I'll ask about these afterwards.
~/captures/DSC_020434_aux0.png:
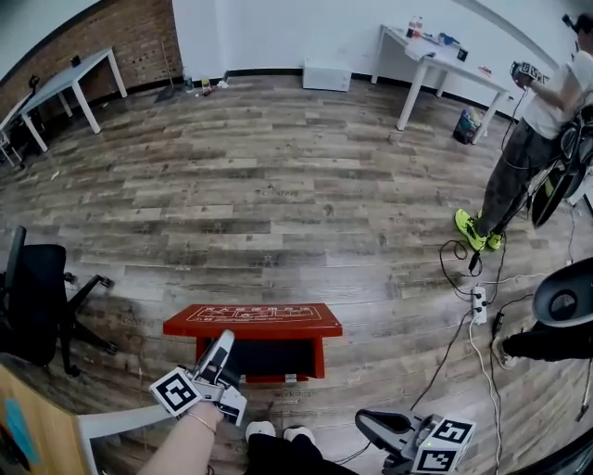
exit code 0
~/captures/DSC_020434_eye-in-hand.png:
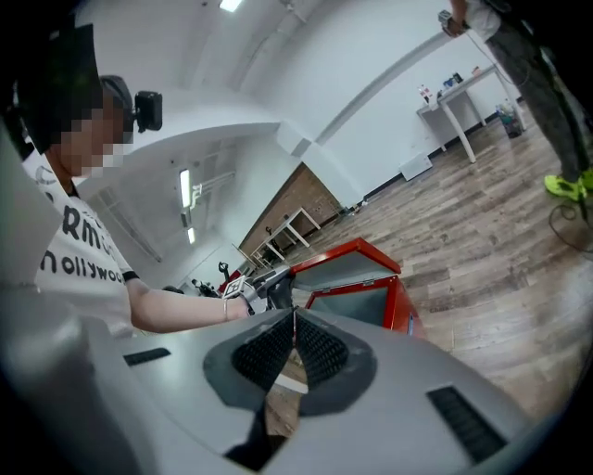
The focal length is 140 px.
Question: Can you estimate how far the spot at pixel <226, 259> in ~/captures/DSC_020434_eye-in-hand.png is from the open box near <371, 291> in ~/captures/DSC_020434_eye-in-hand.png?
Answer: Looks like 6.44 m.

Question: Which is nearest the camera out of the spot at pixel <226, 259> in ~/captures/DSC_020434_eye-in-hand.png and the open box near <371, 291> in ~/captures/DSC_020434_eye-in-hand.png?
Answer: I'd say the open box near <371, 291> in ~/captures/DSC_020434_eye-in-hand.png.

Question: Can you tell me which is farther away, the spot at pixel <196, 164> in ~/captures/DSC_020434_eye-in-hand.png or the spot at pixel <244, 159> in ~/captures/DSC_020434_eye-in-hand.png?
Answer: The spot at pixel <244, 159> in ~/captures/DSC_020434_eye-in-hand.png is further.

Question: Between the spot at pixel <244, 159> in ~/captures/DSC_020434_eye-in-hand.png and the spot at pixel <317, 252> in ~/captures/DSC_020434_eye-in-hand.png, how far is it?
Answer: Roughly 2.89 m.

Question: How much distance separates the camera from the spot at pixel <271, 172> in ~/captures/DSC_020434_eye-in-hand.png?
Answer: 3.05 m or so.

